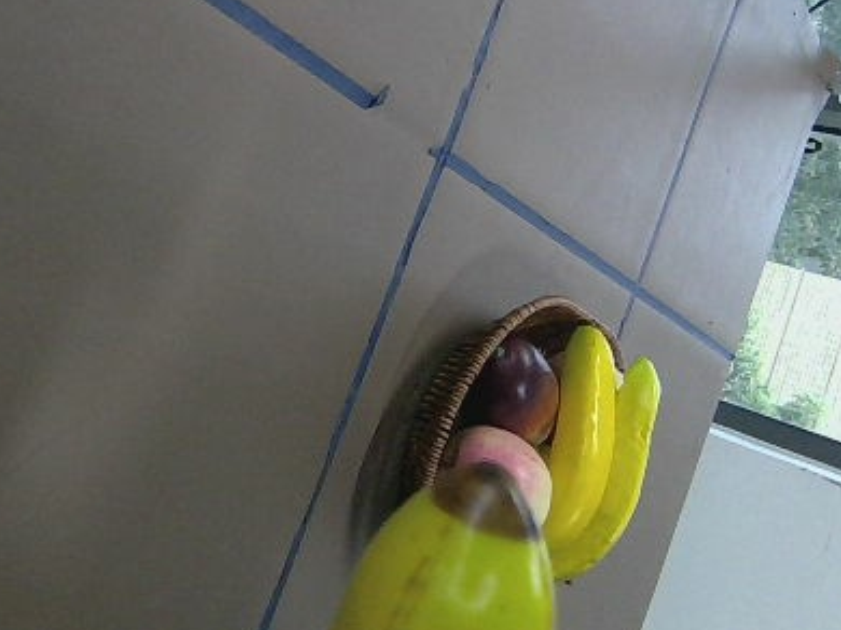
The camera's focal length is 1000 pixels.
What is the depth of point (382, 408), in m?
0.656
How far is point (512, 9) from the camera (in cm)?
66.8
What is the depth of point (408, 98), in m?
0.602
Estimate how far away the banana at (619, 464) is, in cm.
72.3
